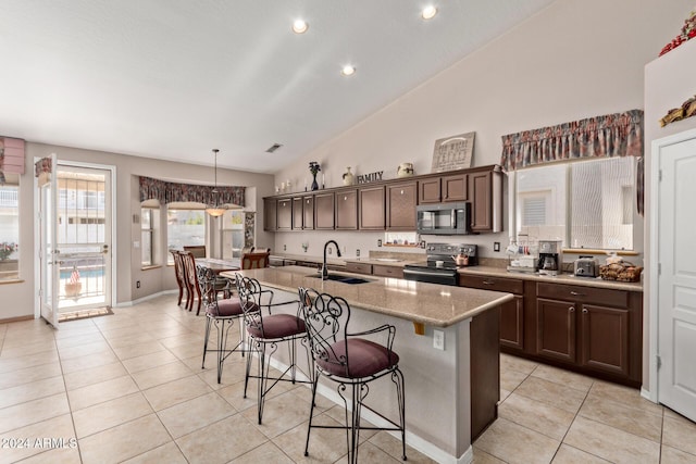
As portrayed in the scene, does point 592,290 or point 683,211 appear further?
point 592,290

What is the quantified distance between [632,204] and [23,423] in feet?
18.2

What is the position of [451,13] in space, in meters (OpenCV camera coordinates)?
(1.12, -2.36, 3.52)

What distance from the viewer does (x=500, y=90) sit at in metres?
4.12

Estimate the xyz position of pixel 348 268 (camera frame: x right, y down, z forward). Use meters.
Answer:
(0.01, 0.60, 5.31)

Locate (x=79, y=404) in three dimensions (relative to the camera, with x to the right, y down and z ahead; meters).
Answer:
(-2.15, 1.38, 2.61)

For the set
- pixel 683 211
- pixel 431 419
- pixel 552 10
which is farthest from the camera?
pixel 552 10

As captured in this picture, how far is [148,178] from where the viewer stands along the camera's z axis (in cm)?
621

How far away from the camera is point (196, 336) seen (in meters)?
4.20

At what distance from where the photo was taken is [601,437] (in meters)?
2.18

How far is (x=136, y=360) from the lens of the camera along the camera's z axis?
11.4 feet

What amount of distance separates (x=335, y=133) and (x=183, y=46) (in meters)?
3.13

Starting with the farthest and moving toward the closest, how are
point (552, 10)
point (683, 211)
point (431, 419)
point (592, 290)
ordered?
point (552, 10), point (592, 290), point (683, 211), point (431, 419)

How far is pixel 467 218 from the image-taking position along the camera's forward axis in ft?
13.6

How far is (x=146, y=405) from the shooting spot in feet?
8.49

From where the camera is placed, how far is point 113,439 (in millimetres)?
2180

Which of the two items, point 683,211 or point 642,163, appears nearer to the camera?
point 683,211

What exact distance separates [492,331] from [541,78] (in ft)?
10.4

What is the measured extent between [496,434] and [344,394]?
109 cm

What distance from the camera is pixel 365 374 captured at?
70.3 inches

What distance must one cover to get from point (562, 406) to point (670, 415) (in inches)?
28.3

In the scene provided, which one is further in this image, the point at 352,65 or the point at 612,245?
the point at 352,65

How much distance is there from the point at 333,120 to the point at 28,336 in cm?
521
